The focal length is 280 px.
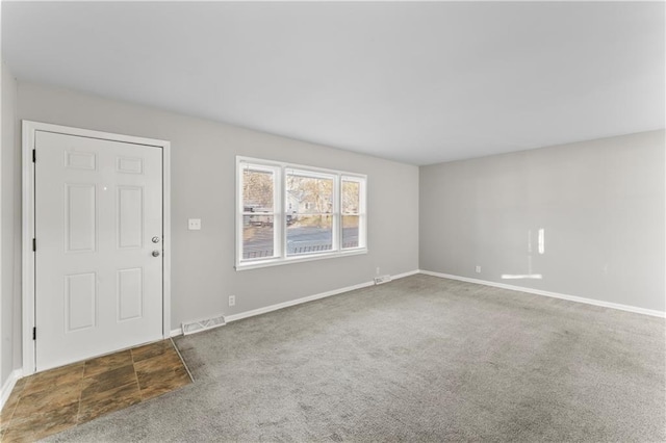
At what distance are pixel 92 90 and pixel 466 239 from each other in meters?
6.16

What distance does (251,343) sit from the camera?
9.80ft

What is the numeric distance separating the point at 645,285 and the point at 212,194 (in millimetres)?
6070

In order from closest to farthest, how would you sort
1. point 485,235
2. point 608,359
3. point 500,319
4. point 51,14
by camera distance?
point 51,14, point 608,359, point 500,319, point 485,235

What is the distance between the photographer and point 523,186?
16.4ft

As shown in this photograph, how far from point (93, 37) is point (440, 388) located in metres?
3.56

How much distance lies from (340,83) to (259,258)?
257 cm

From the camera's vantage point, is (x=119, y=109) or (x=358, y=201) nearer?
(x=119, y=109)

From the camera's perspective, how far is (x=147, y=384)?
2283 millimetres

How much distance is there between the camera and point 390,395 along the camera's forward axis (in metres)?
2.14

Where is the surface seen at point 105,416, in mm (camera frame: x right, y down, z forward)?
(-1568, 1346, 1919)

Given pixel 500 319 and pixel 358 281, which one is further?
pixel 358 281

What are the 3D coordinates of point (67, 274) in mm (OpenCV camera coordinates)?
(-2473, 489, 2588)

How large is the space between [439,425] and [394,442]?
35 cm

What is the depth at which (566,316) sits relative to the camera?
380cm

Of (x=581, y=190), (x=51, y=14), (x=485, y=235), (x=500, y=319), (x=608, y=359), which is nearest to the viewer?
(x=51, y=14)

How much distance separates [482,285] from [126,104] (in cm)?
617

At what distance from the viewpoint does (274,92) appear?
264 centimetres

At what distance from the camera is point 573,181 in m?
4.49

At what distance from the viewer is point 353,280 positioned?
5.14 meters

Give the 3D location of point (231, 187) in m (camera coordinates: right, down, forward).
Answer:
(-1.32, -0.44, 3.62)

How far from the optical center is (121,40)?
1.86 metres

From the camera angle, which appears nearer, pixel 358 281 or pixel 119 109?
pixel 119 109
